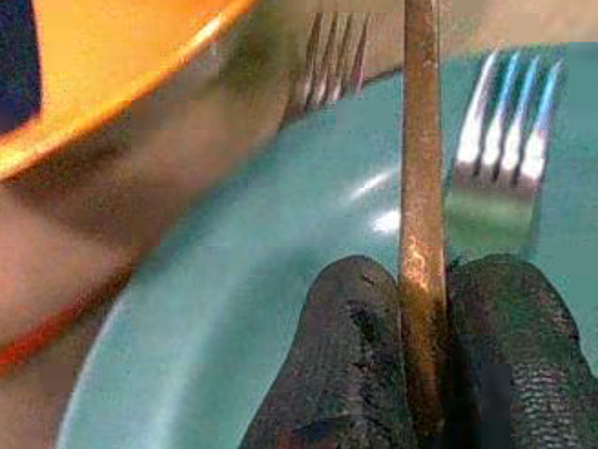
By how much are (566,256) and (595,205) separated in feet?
0.047

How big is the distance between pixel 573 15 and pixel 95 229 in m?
0.172

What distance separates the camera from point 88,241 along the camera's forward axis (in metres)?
0.232

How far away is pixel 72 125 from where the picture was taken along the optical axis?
0.467ft

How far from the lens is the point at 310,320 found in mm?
84

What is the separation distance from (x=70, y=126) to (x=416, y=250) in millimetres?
80

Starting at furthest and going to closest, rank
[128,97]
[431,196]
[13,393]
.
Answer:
1. [13,393]
2. [128,97]
3. [431,196]

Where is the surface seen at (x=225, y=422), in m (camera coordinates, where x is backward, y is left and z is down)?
(-0.169, 0.016, 0.044)

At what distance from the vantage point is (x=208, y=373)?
0.171 meters

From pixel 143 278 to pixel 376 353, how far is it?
0.110 m

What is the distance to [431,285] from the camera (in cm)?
8.7

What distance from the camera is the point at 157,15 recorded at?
0.199 m

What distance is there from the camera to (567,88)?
0.176 m

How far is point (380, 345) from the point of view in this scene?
0.078 metres

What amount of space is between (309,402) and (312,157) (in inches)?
4.74

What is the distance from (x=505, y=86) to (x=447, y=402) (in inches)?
4.63

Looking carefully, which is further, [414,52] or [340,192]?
[340,192]

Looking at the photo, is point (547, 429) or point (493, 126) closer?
point (547, 429)

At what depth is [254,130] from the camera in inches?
9.25

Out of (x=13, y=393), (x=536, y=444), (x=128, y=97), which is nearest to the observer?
(x=536, y=444)

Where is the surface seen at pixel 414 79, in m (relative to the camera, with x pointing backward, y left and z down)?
(-0.106, -0.017, -0.021)

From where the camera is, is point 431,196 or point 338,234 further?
point 338,234

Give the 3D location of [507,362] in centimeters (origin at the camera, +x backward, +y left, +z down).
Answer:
(-7.1, -2.0, 1.3)
